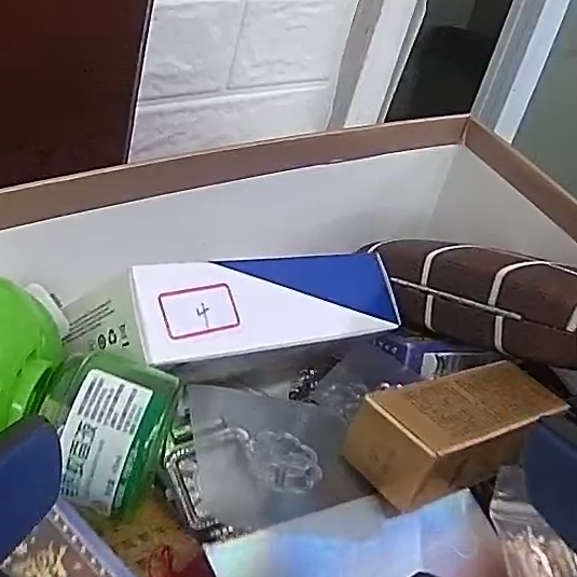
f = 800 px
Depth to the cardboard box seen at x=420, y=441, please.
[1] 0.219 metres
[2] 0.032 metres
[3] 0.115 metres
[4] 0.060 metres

1

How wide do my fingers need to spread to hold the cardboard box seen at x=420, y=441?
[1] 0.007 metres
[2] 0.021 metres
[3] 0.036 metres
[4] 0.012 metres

3

